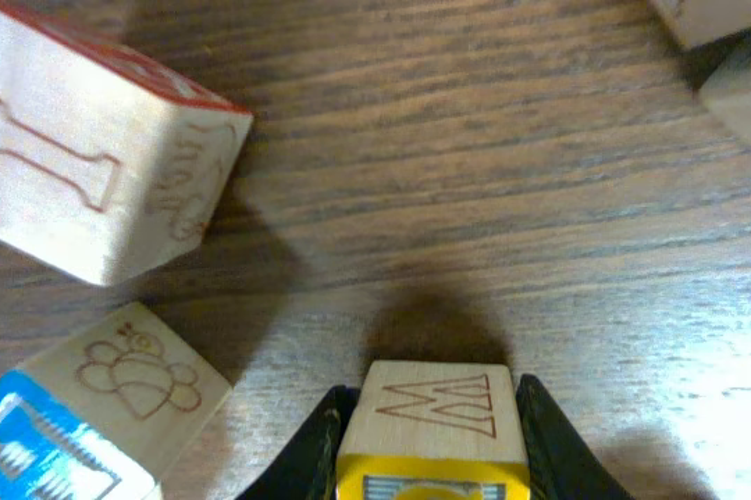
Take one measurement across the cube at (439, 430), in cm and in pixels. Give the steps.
Actual size ≈ 2.9 cm
Edges: (346, 430), (520, 430)
Size in pixels = 520 - 346 = 174 px
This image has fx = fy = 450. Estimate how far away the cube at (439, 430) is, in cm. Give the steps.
Distance from the camera = focal length · actual size / size in pixels = 450 · 2.9 / 174 = 7.5 cm
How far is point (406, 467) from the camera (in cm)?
7.1
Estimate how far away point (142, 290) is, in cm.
10.7
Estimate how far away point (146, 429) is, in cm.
8.7
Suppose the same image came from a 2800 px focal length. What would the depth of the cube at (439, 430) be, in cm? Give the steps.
Distance from the camera = focal length · actual size / size in pixels = 2800 · 2.9 / 174 = 46.7 cm
